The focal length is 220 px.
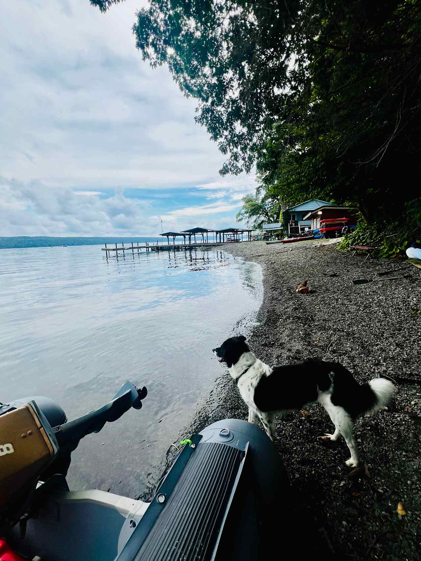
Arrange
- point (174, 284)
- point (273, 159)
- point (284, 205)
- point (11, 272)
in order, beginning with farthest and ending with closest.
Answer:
point (284, 205) > point (11, 272) > point (174, 284) > point (273, 159)

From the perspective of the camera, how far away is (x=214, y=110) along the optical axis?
9102 millimetres

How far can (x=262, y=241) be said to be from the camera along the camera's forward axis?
1865 inches

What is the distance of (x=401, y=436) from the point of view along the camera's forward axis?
2.42 m

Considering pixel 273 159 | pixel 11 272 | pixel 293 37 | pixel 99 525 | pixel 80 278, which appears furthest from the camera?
pixel 11 272

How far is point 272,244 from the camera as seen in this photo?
33.2 meters

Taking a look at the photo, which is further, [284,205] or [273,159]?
[284,205]

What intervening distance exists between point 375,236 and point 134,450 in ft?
48.1

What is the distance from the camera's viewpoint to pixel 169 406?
3.99m

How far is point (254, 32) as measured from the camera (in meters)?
5.02

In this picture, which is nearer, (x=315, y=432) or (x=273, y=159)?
(x=315, y=432)

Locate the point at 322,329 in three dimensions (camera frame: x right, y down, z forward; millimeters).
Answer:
(2852, 1253, 5488)

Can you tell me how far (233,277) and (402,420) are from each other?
46.6 feet

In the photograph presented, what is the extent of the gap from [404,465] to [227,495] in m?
2.19

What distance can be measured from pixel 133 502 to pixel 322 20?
8.03 metres

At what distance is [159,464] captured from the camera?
2881 mm

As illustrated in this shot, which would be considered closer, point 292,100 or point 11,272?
point 292,100

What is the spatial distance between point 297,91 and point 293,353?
7815 mm

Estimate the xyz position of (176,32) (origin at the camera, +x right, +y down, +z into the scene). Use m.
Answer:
(-1.09, -7.89, 6.88)

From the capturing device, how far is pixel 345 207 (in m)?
27.0

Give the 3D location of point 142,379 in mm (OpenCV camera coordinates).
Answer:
(-1539, 2247, 4922)

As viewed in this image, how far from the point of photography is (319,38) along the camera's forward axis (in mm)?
4875

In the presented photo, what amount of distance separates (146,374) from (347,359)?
14.1 ft
